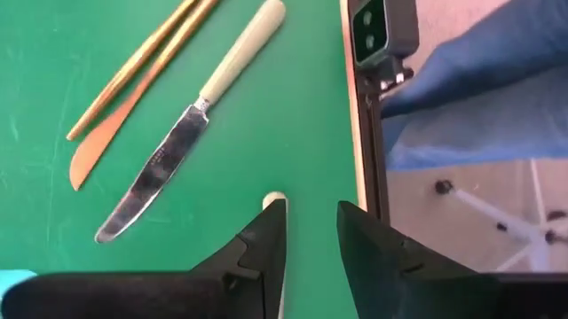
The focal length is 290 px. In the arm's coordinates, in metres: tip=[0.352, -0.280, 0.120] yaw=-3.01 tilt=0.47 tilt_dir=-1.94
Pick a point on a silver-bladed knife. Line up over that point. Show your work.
Silver-bladed knife: pixel (182, 137)
Spot straight below the gripper: (263, 196)
Offset right in the image ≈ -0.062 m
Offset up in the image ≈ 0.044 m
Image right, in the arm's axes = (cos(yaw), sin(yaw)) = (cos(-3.01), sin(-3.01)) = (-0.991, -0.131)
Image up, in the arm's axes = (-sin(yaw), cos(yaw)) = (0.131, -0.991)
Move = offset right × image right + offset up × image up = -0.062 × (-0.991, -0.131) + 0.044 × (0.131, -0.991) = (0.067, -0.035) m
Goal = tip + move = (0.352, -0.280) + (0.067, -0.035) = (0.419, -0.315) m
Distance to move = √(0.067² + (-0.035)²) = 0.076 m
Lined up before the move (within 0.02 m)? 0.076 ≥ 0.02, so no
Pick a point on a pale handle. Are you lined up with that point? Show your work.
Pale handle: pixel (264, 22)
Spot straight below the gripper: (263, 196)
Offset right in the image ≈ -0.001 m
Offset up in the image ≈ 0.137 m
Image right, in the arm's axes = (cos(yaw), sin(yaw)) = (cos(-3.01), sin(-3.01)) = (-0.991, -0.131)
Image up, in the arm's axes = (-sin(yaw), cos(yaw)) = (0.131, -0.991)
Move = offset right × image right + offset up × image up = -0.001 × (-0.991, -0.131) + 0.137 × (0.131, -0.991) = (0.019, -0.136) m
Goal = tip + move = (0.352, -0.280) + (0.019, -0.136) = (0.371, -0.416) m
Distance to move = √(0.019² + (-0.136)²) = 0.137 m
Lined up (within 0.02 m)? 0.137 ≥ 0.02, so no
